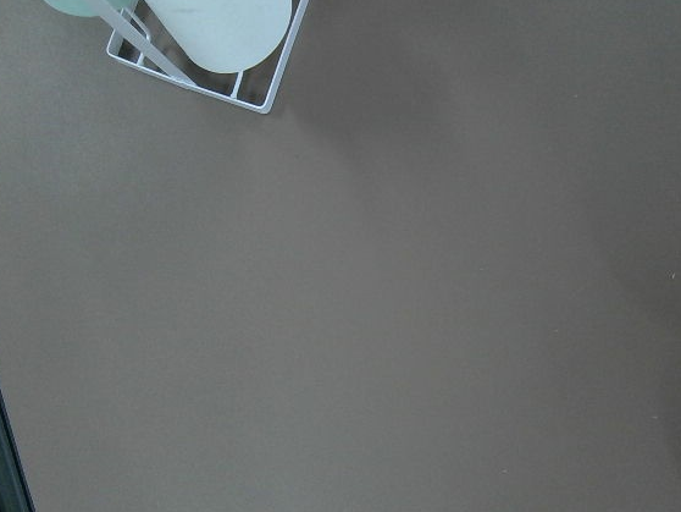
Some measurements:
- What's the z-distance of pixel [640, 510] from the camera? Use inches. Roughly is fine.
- 15 inches.
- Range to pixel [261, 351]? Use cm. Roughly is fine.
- 43 centimetres.
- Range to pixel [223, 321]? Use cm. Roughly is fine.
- 43 centimetres.
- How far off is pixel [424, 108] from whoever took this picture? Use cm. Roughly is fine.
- 42 centimetres.
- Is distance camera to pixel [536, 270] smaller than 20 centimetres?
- Nope.
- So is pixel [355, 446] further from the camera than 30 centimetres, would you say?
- Yep.
